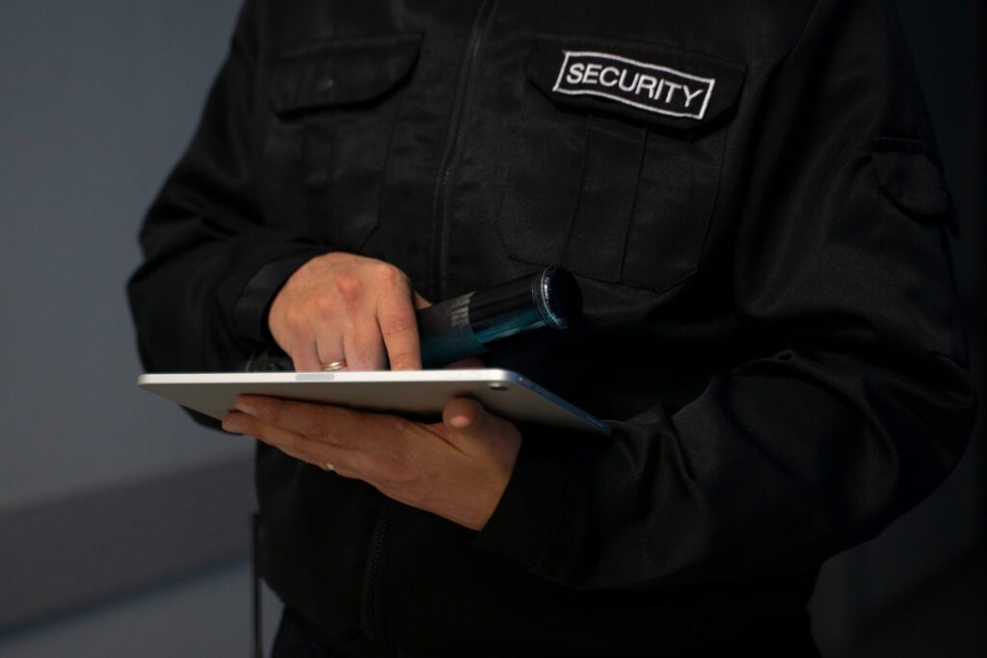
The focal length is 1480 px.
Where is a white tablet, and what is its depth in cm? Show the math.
Position in the image: (378, 392)
Opposite edges: (137, 383), (607, 427)
Span in the image = sqrt((607 - 137)^2 + (427 - 383)^2) = 472 px
True span ≈ 26.4 cm
Distance = focal length * true span / span in the image = 1480 * 26.4 / 472 = 82.8 cm
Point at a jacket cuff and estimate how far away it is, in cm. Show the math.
Position in the image: (529, 502)
Opposite edges: (507, 557), (558, 437)
Span in the image = sqrt((558 - 507)^2 + (557 - 437)^2) = 130 px
True span ≈ 8.1 cm
Distance = focal length * true span / span in the image = 1480 * 8.1 / 130 = 92.2 cm
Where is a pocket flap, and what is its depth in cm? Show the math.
Position in the image: (633, 78)
Opposite edges: (529, 63), (736, 93)
Span in the image = sqrt((736 - 529)^2 + (93 - 63)^2) = 209 px
True span ≈ 14.7 cm
Distance = focal length * true span / span in the image = 1480 * 14.7 / 209 = 104.1 cm
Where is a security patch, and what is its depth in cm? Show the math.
Position in the image: (634, 84)
Opposite edges: (560, 68), (709, 99)
Span in the image = sqrt((709 - 560)^2 + (99 - 68)^2) = 152 px
True span ≈ 10.7 cm
Distance = focal length * true span / span in the image = 1480 * 10.7 / 152 = 104.2 cm
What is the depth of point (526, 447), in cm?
91.5
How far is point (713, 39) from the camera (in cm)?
102.4
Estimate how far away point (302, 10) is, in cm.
119.4
